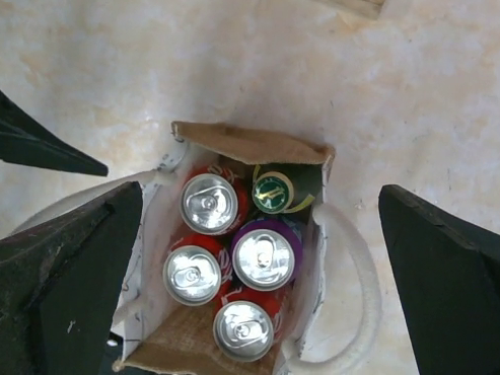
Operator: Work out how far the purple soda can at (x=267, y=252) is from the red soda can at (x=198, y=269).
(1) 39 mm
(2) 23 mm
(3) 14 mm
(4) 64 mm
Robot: (4)
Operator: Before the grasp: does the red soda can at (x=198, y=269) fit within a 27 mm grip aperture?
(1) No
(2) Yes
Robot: (1)
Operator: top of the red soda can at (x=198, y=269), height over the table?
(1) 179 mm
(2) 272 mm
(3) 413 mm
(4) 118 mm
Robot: (4)
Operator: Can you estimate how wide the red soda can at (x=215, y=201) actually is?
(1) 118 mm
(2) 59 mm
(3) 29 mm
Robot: (2)
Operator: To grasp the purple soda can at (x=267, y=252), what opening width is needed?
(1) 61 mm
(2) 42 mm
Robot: (1)
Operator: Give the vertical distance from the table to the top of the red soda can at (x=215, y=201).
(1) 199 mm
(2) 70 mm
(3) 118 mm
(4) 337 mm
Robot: (3)
